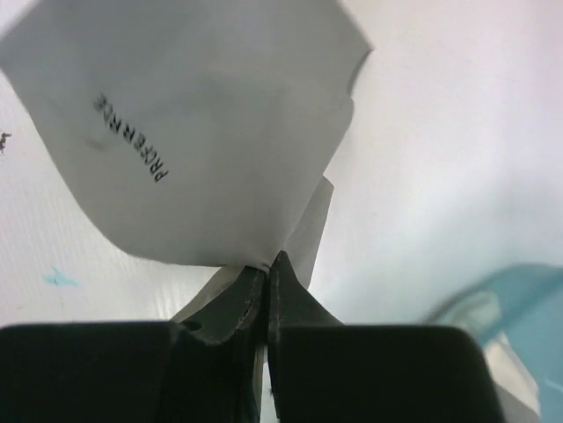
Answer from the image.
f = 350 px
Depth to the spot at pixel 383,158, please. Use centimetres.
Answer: 23.4 centimetres.
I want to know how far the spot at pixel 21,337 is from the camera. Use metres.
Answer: The camera is 0.034 metres from the spot at pixel 21,337.
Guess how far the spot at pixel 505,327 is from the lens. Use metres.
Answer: I'd say 0.256 metres.
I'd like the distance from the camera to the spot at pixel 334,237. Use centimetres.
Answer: It's roughly 24.1 centimetres from the lens.
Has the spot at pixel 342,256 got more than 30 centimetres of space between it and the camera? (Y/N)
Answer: N
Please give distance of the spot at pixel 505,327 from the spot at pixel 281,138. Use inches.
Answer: Roughly 8.6 inches.
